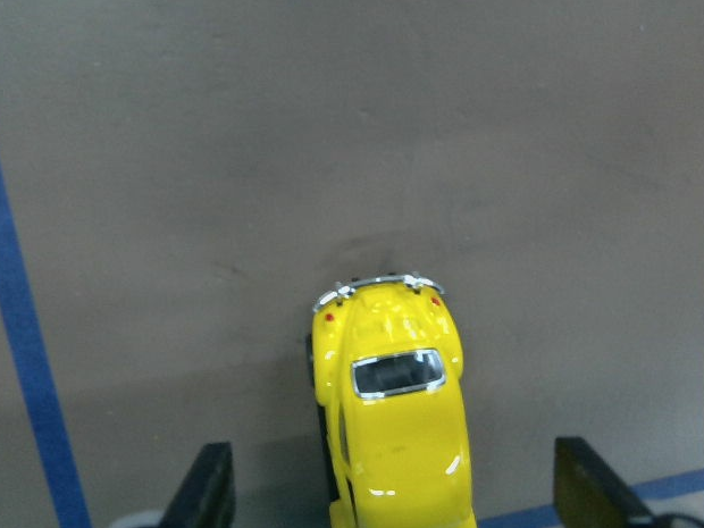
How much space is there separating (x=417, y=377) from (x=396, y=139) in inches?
2.96

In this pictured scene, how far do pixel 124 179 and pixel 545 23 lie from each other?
0.140 metres

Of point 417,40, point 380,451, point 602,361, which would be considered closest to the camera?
point 380,451

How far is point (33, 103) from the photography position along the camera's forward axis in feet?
0.500

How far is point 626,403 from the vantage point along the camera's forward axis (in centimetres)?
19.8

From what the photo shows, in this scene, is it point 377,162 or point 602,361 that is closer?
point 377,162

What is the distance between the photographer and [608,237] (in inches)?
7.25

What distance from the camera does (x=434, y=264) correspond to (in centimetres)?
17.8

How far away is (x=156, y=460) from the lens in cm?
17.8

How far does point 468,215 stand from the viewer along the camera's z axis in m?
0.176

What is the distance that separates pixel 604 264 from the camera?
0.610 ft

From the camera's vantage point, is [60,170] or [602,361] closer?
[60,170]

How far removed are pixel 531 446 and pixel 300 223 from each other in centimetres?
11.9

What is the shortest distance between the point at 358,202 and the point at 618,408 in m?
0.126

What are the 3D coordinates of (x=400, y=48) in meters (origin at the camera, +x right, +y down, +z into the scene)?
(0.015, -0.067, 0.163)

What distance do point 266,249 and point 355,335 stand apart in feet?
0.142

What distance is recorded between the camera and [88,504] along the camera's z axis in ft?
0.582

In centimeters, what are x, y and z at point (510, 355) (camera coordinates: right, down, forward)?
(5.6, 3.3, 18.8)

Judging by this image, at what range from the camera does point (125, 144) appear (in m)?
0.158

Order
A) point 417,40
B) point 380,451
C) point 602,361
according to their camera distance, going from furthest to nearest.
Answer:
point 602,361 → point 417,40 → point 380,451

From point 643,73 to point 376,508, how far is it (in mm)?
160

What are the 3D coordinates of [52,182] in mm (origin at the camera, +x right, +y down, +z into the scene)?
(-89, -24, 157)

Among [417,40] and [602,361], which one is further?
[602,361]
